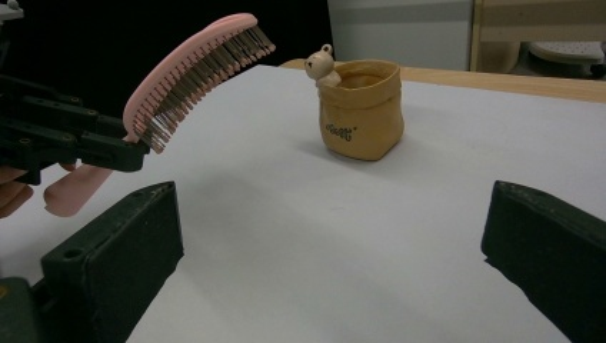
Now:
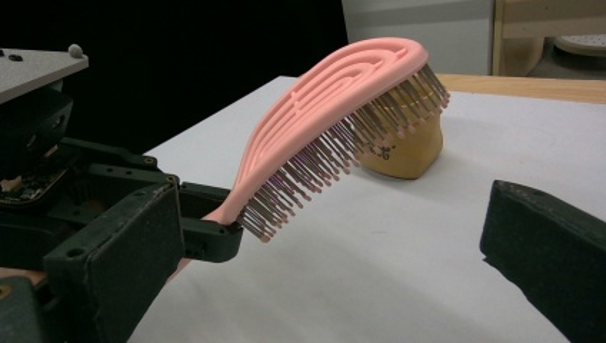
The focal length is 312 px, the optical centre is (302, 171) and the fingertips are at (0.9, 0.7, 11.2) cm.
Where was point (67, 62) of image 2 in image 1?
[4, 10]
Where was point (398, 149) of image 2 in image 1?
[359, 131]
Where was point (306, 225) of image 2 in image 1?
[266, 199]
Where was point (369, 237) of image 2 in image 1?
[326, 212]
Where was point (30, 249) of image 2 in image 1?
out of view
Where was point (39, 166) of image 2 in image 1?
out of view
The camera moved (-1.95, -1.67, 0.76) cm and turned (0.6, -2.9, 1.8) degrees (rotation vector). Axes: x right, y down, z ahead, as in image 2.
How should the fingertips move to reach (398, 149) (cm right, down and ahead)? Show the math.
Match in image 1: (359, 131)
Lens distortion: small
With the camera's turn undone = (359, 131) rotated by (-0.6, 2.9, -1.8) degrees = (374, 132)
Shift in x = 374 - 398 = -24 px
Pixels from centre = 374 - 302 = 72 px
Depth = (focal length · move right - pixels from centre · move ahead) / shift = (312 · (-1.95) - 72 · 0.76) / (-24) = (-608.4 - 54.72) / (-24) = -663.12 / (-24) = 27.6 cm
Right of the camera = (x - centre x) · depth / focal length = (398 - 302) · 27.6 / 312 = 8.5 cm
Down from the camera = (y - centre y) · depth / focal length = (149 - 171) · 27.6 / 312 = -1.9 cm
Offset = (right, down, depth) - fingertips = (8.5, -1.9, 27.6) - (0.9, 0.7, 11.2) = (7.6, -2.6, 16.4) cm
Is that point where the fingertips would close? no
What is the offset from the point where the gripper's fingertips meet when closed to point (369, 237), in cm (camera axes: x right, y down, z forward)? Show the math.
Match in image 1: (326, 212)
Lens distortion: small
With the camera's turn undone = (326, 212) rotated by (-0.6, 2.9, -1.8) degrees = (343, 215)
Shift in x = 343 - 369 = -26 px
Pixels from centre = 343 - 302 = 41 px
Depth = (focal length · move right - pixels from centre · move ahead) / shift = (312 · (-1.95) - 41 · 0.76) / (-26) = (-608.4 - 31.16) / (-26) = -639.56 / (-26) = 24.6 cm
Right of the camera = (x - centre x) · depth / focal length = (369 - 302) · 24.6 / 312 = 5.3 cm
Down from the camera = (y - centre y) · depth / focal length = (237 - 171) · 24.6 / 312 = 5.2 cm
Offset = (right, down, depth) - fingertips = (5.3, 5.2, 24.6) - (0.9, 0.7, 11.2) = (4.4, 4.5, 13.4) cm
Is that point where the fingertips would close? no
